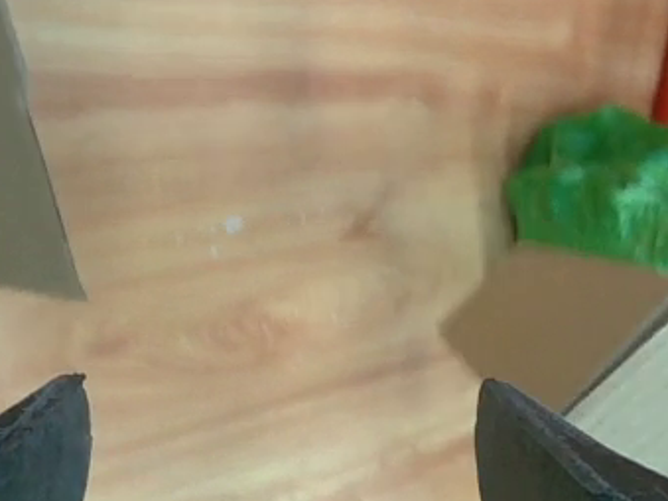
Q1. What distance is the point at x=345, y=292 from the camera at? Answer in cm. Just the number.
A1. 39.9

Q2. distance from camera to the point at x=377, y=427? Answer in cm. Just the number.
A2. 43.6

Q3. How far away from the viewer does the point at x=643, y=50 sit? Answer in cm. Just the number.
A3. 54.9

